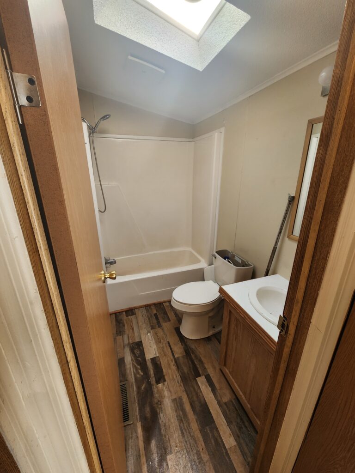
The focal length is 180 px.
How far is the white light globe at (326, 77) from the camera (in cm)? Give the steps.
Edge pixels: (328, 66), (324, 86)
Physical size ≈ 10.5 cm
Apparent size = √((328 − 324)² + (86 − 66)²) = 20 px
Depth = focal length × physical size / apparent size = 180 × 10.5 / 20 = 94.5 cm
